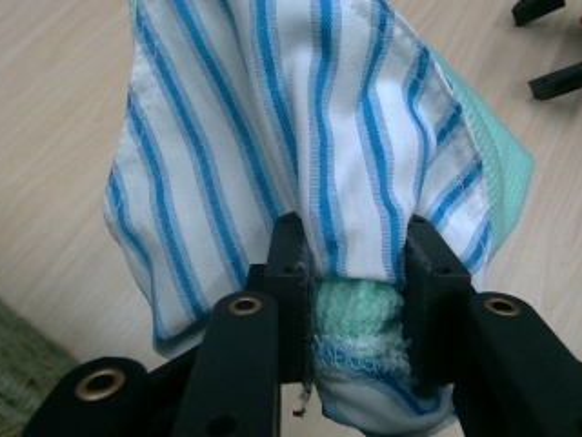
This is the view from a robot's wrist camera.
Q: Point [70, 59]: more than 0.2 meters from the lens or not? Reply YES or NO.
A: YES
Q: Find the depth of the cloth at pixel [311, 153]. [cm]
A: 8.9 centimeters
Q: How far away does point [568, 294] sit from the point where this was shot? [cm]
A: 26.5 centimeters
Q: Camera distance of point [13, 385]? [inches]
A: 7.1 inches
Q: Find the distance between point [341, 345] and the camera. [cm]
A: 8.4 centimeters
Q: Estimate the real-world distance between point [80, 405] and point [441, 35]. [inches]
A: 15.2 inches
